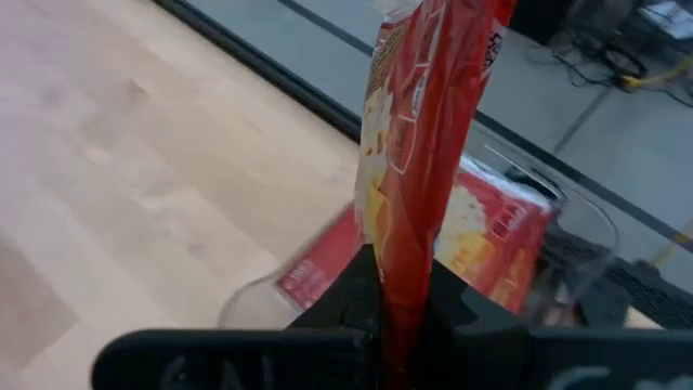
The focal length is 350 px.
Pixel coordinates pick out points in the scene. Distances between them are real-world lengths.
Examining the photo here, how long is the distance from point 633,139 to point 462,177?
198.8cm

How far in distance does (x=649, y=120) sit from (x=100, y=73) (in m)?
2.323

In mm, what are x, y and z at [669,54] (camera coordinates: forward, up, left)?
(2010, 821, -1859)

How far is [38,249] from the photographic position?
0.302 meters

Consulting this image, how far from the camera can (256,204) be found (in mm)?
348

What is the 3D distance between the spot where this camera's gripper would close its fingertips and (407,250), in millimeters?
33

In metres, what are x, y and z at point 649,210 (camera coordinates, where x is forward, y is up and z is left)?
(1.489, -0.059, -1.292)

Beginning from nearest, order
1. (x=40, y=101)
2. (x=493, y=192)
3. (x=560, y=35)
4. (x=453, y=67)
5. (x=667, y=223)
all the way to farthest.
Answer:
(x=453, y=67), (x=493, y=192), (x=40, y=101), (x=667, y=223), (x=560, y=35)

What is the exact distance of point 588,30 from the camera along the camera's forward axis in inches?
81.44

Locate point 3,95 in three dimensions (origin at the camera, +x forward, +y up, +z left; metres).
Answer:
(0.382, 0.111, 0.378)

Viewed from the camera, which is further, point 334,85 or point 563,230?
point 334,85

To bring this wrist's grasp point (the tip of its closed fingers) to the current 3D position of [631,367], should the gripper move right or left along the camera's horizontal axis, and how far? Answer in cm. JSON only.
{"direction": "right", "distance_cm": 1.8}

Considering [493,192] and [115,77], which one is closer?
[493,192]

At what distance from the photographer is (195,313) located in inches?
11.38

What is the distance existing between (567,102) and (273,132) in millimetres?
1906

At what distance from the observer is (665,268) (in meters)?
1.359

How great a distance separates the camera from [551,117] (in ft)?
5.659

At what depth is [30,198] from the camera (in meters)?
0.325

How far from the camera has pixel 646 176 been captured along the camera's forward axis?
1593mm

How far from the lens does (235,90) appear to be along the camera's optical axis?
42.6 centimetres

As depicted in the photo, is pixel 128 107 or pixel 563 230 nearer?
pixel 563 230

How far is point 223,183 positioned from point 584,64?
2.332 metres

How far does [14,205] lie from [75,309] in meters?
0.126

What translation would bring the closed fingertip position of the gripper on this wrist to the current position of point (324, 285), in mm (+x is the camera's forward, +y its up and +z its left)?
(108, -36, 25)

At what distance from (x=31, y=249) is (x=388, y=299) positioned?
36.0 centimetres

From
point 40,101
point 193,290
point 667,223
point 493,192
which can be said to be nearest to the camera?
point 493,192

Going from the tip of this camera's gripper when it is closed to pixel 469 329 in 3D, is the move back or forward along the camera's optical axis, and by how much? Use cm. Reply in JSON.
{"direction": "back", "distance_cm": 5.2}
